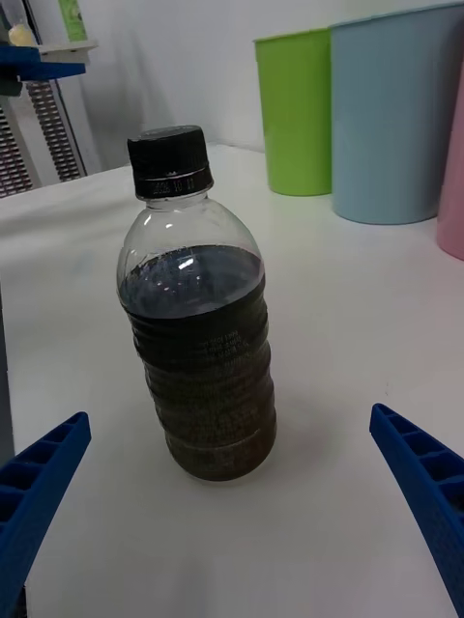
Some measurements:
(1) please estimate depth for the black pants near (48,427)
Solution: I can't find the black pants in this picture.
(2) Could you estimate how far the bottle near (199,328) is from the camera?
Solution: 15.6 centimetres
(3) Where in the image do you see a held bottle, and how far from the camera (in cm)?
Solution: I'd need a view that shows the held bottle, and this one doesn't.
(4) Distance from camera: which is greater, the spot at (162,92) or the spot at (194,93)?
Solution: the spot at (162,92)
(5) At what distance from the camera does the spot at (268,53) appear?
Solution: 52.9 centimetres
